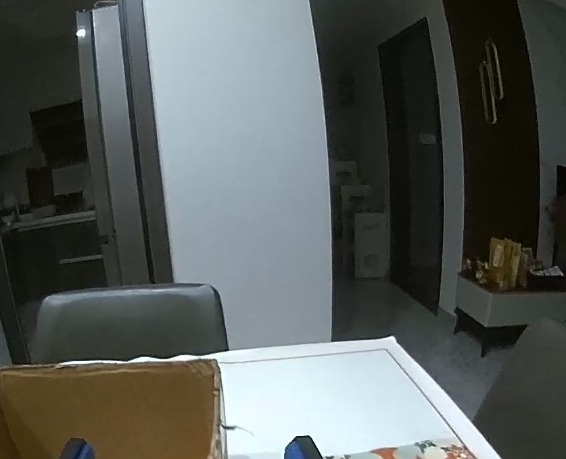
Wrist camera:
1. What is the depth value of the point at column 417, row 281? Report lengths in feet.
Close to 10.8 feet.
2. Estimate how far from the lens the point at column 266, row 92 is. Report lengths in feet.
4.8 feet, roughly.
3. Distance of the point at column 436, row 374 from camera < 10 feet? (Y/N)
Y.
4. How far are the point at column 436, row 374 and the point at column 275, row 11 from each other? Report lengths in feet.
I'd say 6.1 feet.
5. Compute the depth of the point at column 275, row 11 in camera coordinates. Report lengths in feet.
Estimated at 4.7 feet.
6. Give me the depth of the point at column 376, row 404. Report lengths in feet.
That's 1.7 feet.
